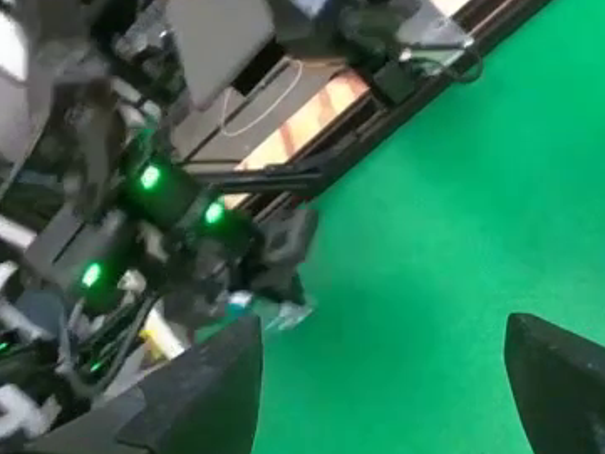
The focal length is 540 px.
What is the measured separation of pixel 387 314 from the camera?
1.540 ft

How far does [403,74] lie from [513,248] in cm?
24.1

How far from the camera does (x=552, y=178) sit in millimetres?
421

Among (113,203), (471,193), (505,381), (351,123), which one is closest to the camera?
(505,381)

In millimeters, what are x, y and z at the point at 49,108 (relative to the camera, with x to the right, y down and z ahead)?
(-170, -80, 383)

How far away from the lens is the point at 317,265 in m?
0.571

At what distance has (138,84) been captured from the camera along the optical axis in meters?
3.448

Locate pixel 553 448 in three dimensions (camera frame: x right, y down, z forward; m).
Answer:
(0.041, 0.036, 0.084)

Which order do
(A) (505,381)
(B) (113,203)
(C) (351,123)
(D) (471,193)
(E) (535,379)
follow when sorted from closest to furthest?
(E) (535,379) < (A) (505,381) < (B) (113,203) < (D) (471,193) < (C) (351,123)

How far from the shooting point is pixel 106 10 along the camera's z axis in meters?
3.089

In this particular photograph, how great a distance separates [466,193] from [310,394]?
0.226 metres

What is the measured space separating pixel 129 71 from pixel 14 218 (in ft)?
10.057

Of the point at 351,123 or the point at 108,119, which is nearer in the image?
the point at 108,119

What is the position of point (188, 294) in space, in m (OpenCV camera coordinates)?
(-0.092, 0.055, 0.450)

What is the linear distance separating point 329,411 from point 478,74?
0.356 m

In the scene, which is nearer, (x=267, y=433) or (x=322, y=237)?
(x=267, y=433)

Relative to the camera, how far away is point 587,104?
1.420ft

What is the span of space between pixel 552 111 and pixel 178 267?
33.9cm

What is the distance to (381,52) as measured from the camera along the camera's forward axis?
54.2 centimetres

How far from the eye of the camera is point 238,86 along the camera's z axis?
0.860m

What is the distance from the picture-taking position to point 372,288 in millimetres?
498

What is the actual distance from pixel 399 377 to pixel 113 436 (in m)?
0.391

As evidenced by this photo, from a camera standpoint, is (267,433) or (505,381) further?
(267,433)
